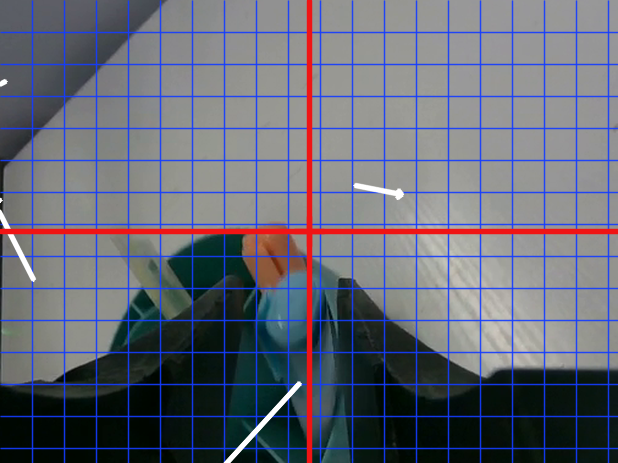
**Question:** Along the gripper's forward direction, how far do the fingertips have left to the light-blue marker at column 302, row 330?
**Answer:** 0.7 cm

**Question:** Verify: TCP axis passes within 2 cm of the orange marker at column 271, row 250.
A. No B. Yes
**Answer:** A.

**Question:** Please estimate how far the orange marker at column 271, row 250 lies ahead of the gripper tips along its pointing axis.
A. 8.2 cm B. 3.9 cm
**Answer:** B.

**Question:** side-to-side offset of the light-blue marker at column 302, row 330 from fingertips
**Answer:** Right 0.4 cm

